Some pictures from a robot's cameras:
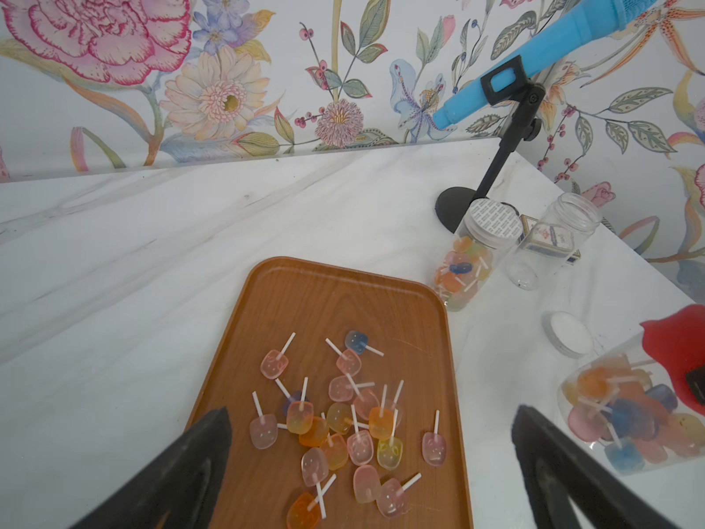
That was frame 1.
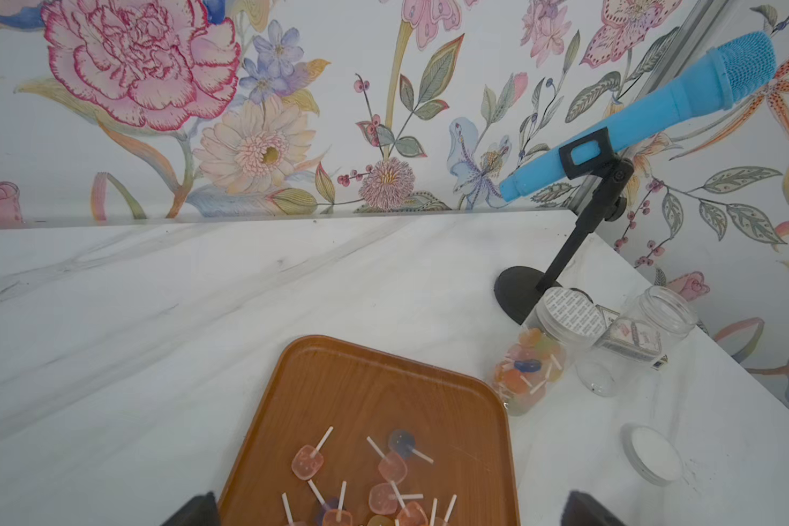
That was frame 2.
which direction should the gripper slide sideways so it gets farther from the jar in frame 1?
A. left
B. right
A. left
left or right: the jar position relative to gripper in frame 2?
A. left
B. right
B. right
